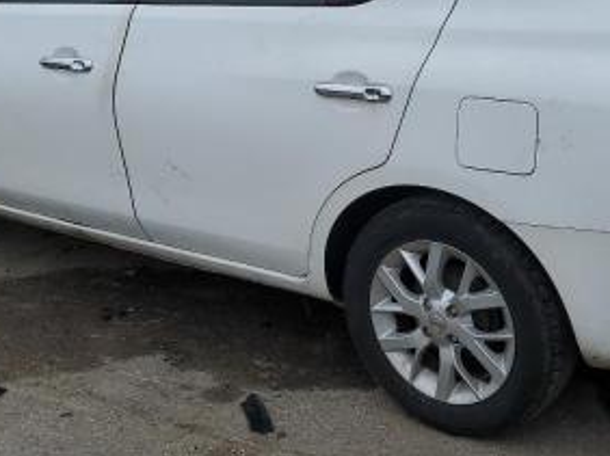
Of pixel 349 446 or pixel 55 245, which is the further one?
pixel 55 245

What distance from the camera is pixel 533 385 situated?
116 inches

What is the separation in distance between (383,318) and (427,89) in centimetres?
71

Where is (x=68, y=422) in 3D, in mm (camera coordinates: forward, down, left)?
(3514, 572, 699)

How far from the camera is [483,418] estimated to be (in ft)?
10.2

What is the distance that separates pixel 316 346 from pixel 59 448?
92 cm

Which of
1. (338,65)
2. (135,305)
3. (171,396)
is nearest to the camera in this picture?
(338,65)

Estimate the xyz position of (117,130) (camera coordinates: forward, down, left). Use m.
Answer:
(3.66, -0.31, 0.59)

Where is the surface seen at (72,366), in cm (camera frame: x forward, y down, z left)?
(388, 45, 76)

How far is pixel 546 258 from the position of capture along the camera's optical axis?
2789mm

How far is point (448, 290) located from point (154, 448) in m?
0.97

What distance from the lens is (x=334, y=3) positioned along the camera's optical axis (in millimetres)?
3130

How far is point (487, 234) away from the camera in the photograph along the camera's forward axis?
2.87 metres

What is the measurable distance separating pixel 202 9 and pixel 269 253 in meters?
0.76

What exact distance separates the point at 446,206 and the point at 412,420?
0.74 m

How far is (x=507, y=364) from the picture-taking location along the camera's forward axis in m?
3.00

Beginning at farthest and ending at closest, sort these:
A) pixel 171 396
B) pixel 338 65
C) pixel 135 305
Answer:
1. pixel 135 305
2. pixel 171 396
3. pixel 338 65

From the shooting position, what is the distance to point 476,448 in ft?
10.4

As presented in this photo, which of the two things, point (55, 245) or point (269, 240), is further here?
point (55, 245)

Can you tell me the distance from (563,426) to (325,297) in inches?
30.8

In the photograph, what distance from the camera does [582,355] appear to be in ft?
9.47

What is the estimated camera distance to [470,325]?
120 inches
